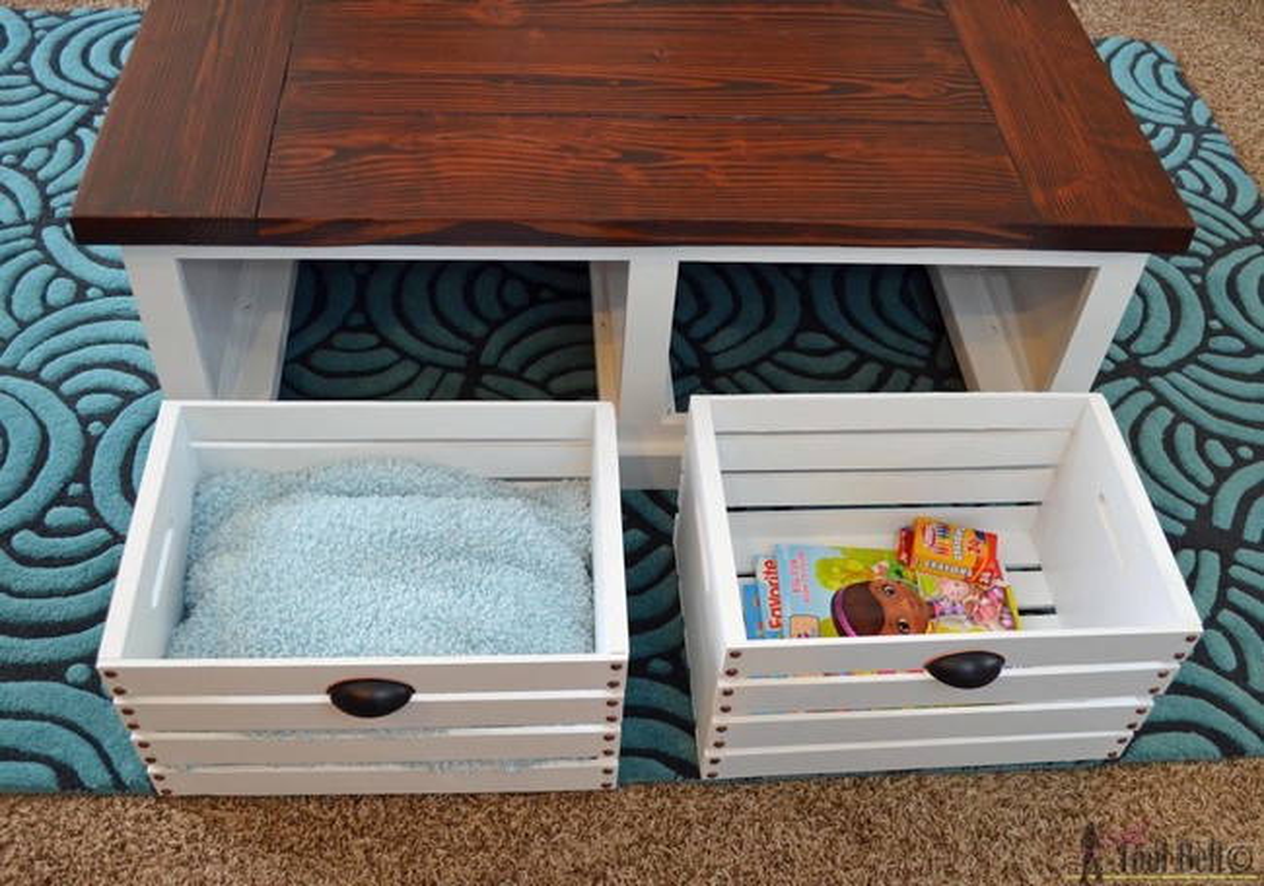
Any idea how wide the white wooden crate near (292, 694) is?
0.46 m
Any idea how wide the white crate with books near (916, 665) is?
0.48 m
what depth is the white wooden crate near (292, 694) at
1.70 m
Let me know the length of the white coffee table base.
1.01 m
Guess how far the fuzzy blue towel is from the lens.
1.86 m
